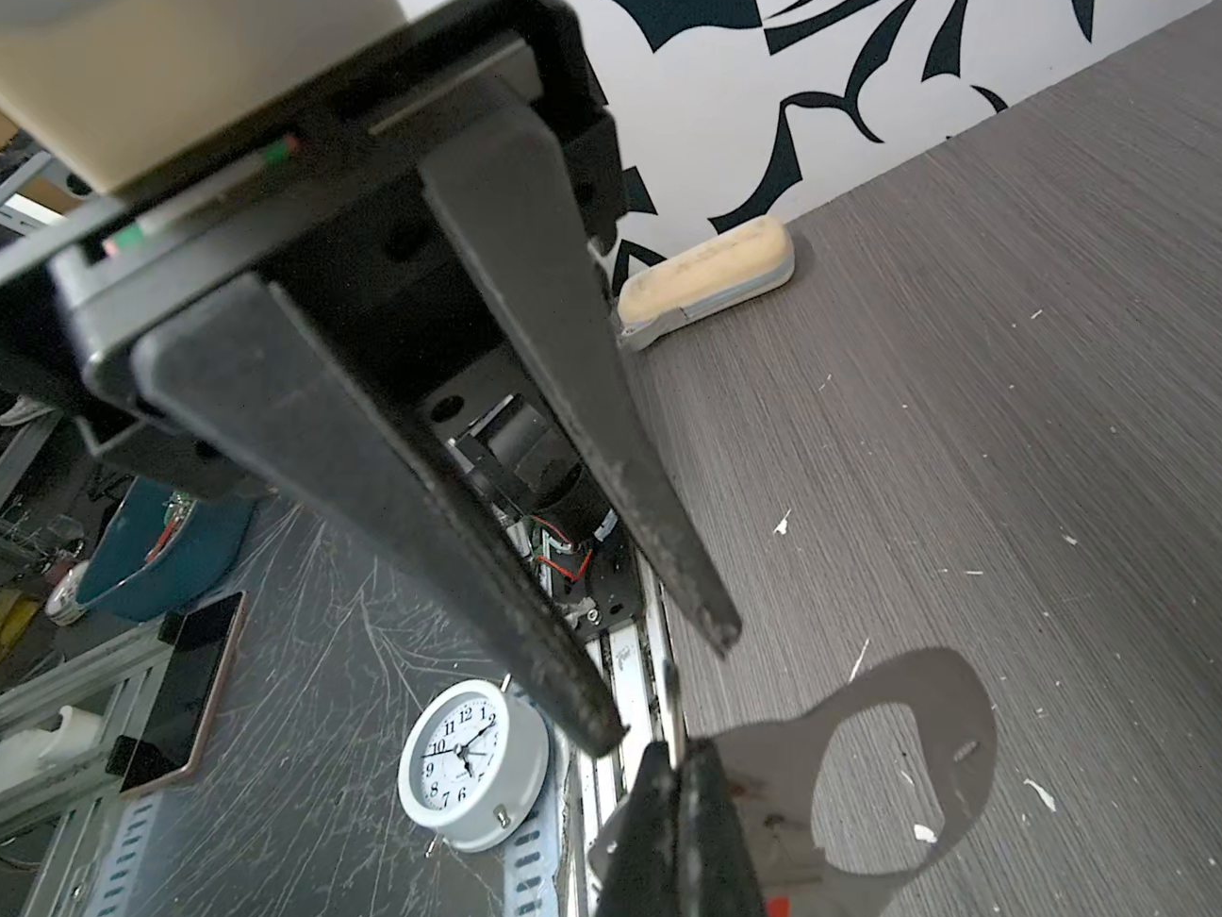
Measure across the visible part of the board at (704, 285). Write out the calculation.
True size ≈ 6.7 cm
Opposite edges: (688, 249), (717, 313)
Size in pixels = sqrt((717 - 688)^2 + (313 - 249)^2) = 70 px
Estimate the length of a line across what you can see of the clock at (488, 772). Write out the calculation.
True size ≈ 9.4 cm
Opposite edges: (414, 724), (535, 803)
Size in pixels = sqrt((535 - 414)^2 + (803 - 724)^2) = 145 px
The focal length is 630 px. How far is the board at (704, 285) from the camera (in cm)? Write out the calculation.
Depth = focal length * true size / size in pixels = 630 * 6.7 / 70 = 60.3 cm
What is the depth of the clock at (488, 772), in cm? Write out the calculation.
Depth = focal length * true size / size in pixels = 630 * 9.4 / 145 = 40.8 cm
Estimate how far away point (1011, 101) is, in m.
0.709
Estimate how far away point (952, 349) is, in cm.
49.3
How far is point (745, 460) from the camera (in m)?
0.507
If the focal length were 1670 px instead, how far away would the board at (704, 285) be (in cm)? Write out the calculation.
Depth = focal length * true size / size in pixels = 1670 * 6.7 / 70 = 159.8 cm
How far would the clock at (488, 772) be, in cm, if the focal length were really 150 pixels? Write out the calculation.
Depth = focal length * true size / size in pixels = 150 * 9.4 / 145 = 9.7 cm
